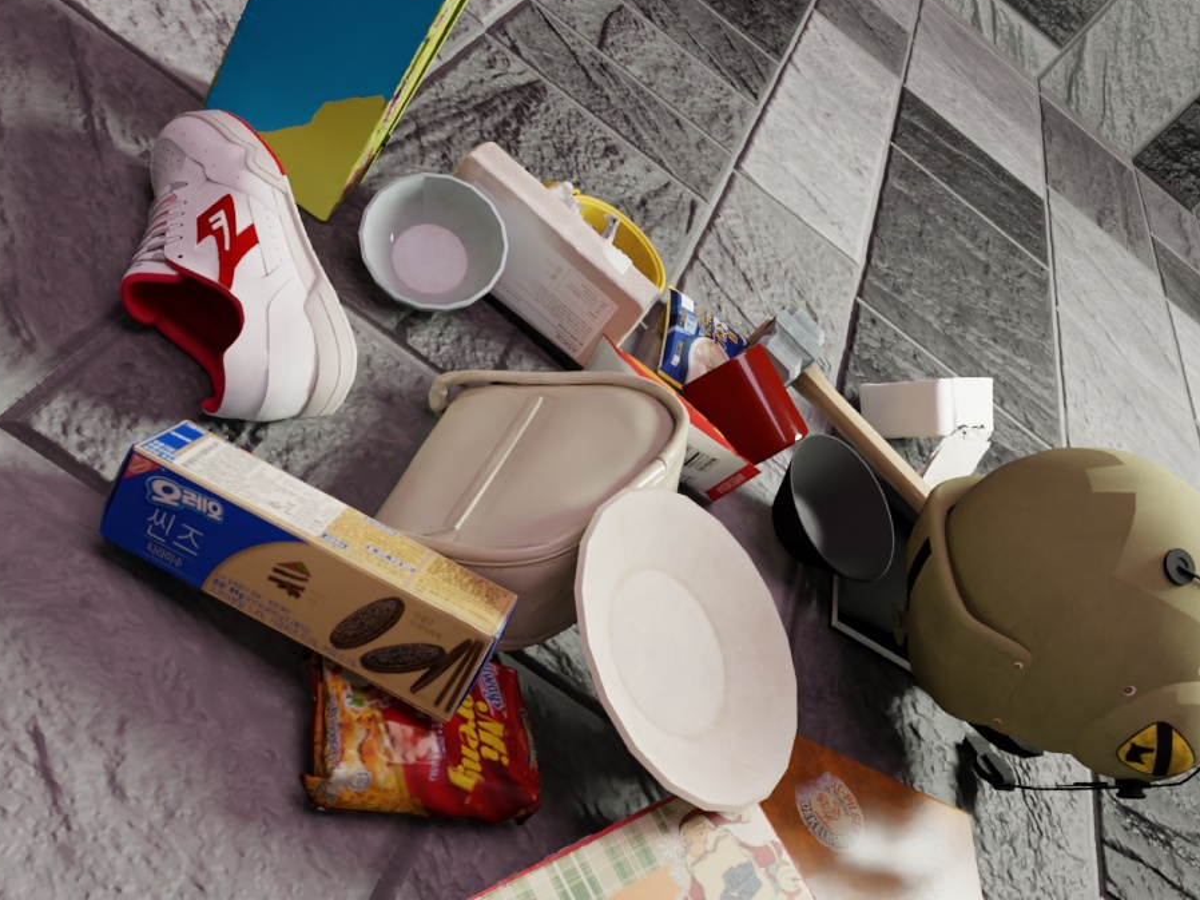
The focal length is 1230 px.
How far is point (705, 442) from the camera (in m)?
0.878
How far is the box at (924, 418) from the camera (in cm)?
116.4
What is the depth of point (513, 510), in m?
0.707
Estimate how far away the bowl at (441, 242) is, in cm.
90.1
